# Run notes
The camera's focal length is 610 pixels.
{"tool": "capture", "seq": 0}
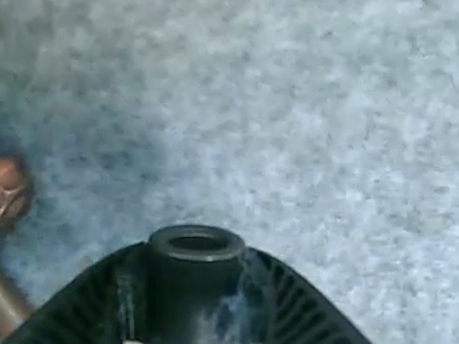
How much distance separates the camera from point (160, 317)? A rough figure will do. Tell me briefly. Depth: 0.11m.
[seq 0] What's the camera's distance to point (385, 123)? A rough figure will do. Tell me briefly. Approximately 0.15m.
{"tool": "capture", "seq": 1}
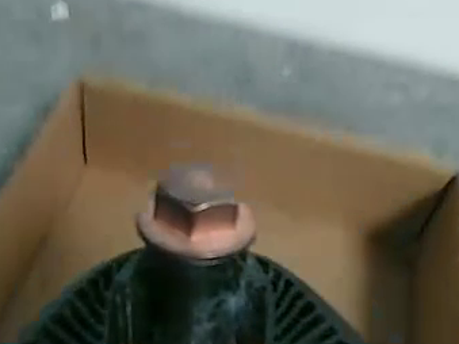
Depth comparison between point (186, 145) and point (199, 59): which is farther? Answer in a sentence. Point (199, 59) is further away.
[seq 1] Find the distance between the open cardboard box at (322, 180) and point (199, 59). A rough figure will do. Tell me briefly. Roughly 0.13m in a straight line.
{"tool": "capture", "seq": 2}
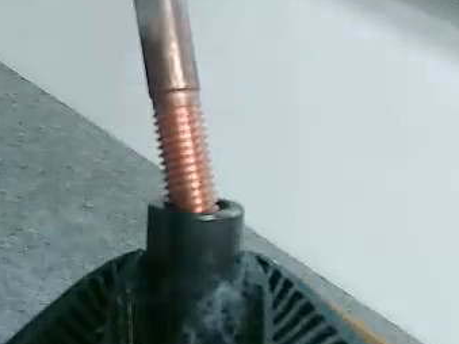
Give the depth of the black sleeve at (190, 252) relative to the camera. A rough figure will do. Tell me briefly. Estimated at 0.11m.
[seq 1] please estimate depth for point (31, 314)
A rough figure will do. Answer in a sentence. That's 0.22m.
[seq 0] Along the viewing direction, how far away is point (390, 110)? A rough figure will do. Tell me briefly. 0.15m or so.
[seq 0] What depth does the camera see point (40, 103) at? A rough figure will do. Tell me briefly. Somewhere near 0.15m.
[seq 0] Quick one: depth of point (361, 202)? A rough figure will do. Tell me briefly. Roughly 0.15m.
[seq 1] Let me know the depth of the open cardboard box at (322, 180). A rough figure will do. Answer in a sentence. I'd say 0.25m.
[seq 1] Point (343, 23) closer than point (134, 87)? no
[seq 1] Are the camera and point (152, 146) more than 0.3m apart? no
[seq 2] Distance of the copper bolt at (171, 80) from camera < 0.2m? yes
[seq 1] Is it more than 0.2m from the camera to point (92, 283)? no
